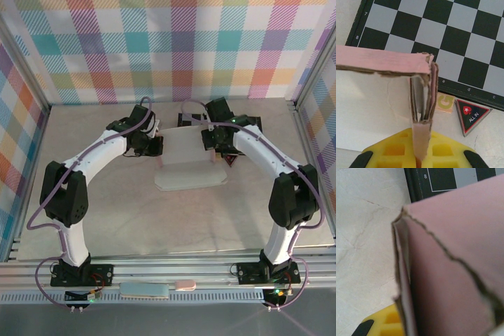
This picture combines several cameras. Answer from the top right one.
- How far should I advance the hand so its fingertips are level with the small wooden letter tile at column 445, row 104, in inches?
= 4.8
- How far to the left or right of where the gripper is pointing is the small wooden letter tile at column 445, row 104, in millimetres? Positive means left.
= -47
